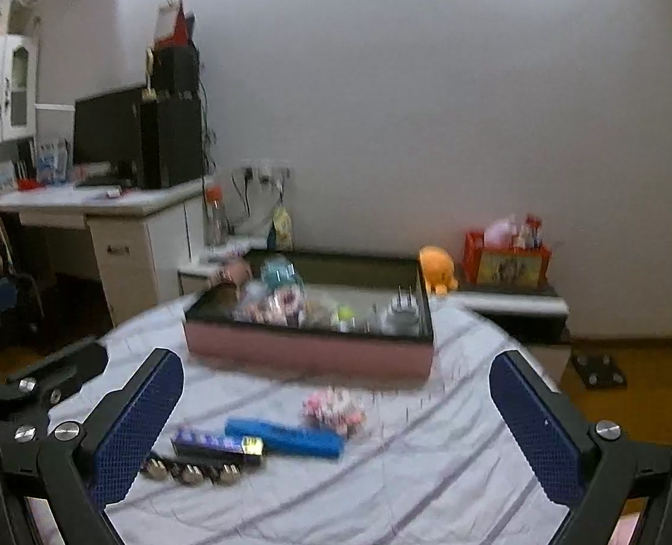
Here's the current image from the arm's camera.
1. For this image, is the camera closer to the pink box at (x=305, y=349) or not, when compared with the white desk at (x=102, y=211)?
yes
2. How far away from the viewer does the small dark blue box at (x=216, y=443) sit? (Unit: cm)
Depth: 26.6 cm.
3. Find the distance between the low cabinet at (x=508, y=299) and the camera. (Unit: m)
About 1.200 m from the camera.
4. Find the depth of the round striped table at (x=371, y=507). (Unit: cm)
Its depth is about 23.0 cm.
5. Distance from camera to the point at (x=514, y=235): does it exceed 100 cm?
yes
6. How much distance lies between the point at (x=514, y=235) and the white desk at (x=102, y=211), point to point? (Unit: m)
They're about 1.535 m apart.
